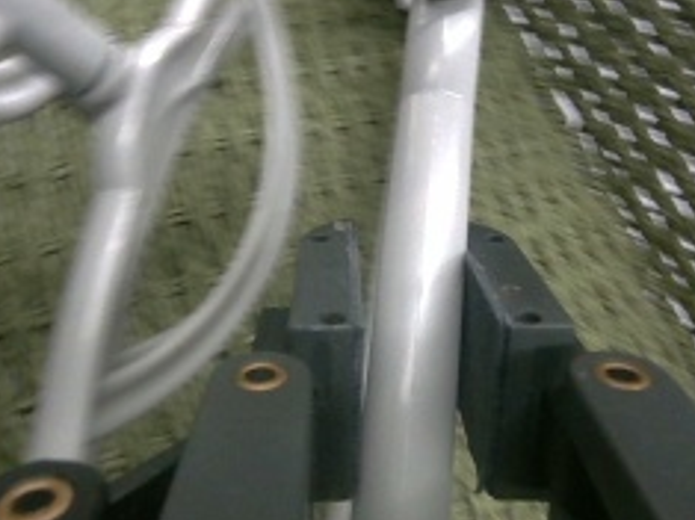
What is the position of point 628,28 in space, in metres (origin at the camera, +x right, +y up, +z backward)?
(0.105, 0.087, -0.236)

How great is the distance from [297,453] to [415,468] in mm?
31

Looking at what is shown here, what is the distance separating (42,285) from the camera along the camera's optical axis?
0.197 metres

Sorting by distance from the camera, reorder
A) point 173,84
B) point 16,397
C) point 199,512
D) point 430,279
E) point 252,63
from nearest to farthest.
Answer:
point 199,512, point 430,279, point 173,84, point 16,397, point 252,63

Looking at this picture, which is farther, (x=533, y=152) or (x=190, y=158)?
(x=533, y=152)

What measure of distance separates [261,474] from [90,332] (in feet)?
0.138

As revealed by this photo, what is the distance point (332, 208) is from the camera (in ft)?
0.759

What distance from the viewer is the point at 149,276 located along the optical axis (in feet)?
0.684

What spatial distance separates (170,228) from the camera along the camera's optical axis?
21.6 centimetres

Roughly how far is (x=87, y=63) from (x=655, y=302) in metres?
0.221

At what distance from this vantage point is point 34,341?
190mm

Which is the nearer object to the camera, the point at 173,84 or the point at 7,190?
the point at 173,84

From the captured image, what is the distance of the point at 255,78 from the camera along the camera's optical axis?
0.811 ft

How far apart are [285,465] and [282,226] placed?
0.163 m

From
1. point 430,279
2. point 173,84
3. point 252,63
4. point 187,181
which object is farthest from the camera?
point 252,63

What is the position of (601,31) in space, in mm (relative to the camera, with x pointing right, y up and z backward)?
(100, 90, -247)

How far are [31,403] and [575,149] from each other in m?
0.223

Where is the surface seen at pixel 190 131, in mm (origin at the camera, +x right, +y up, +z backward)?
(-57, 47, -232)

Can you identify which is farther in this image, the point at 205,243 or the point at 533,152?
the point at 533,152

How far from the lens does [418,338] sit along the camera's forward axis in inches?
3.69

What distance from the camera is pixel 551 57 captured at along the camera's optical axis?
275 millimetres

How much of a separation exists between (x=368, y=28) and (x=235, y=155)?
0.287 feet

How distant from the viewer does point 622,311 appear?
24.4cm
